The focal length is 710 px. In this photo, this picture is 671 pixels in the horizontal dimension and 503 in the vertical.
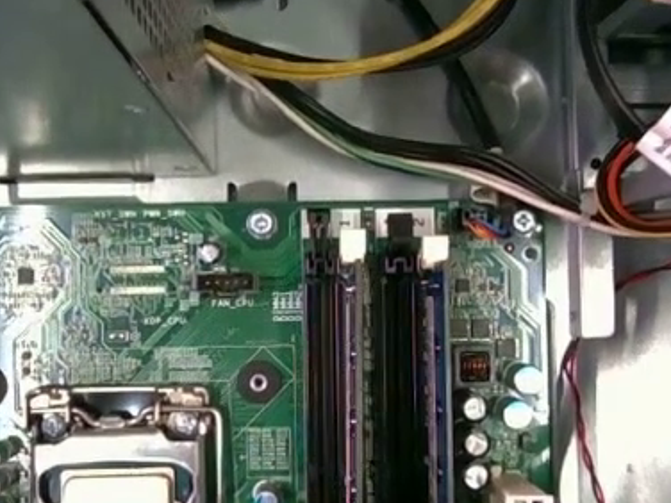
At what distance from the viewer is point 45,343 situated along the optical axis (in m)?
0.191

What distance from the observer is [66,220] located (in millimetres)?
194

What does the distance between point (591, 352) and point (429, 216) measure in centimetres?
6.6

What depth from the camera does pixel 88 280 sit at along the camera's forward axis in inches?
7.60

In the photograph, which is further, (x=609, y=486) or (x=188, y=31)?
(x=609, y=486)

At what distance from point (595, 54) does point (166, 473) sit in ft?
0.475

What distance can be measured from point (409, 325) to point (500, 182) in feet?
0.153

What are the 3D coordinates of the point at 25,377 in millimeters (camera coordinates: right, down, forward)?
(-85, 35, 190)

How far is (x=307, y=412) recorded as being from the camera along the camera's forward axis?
0.184m

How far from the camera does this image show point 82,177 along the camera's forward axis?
19.7 cm

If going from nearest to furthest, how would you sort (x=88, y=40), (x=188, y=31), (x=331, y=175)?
(x=88, y=40) < (x=188, y=31) < (x=331, y=175)

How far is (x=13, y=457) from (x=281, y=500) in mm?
74

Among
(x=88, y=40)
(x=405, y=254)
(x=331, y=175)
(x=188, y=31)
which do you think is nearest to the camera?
(x=88, y=40)

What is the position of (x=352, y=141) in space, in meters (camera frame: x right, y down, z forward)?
(0.004, -0.029, 0.191)

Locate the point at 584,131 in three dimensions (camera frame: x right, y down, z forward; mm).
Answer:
(72, -35, 208)

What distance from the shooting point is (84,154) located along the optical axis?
0.553ft

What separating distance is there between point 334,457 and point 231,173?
8.6cm

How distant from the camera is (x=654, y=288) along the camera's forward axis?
215 mm

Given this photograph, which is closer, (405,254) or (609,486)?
(405,254)

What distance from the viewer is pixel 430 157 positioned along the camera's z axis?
19.6 cm

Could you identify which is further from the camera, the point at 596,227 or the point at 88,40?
the point at 596,227

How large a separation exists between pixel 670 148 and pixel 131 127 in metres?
0.105

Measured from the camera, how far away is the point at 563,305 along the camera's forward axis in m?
0.208
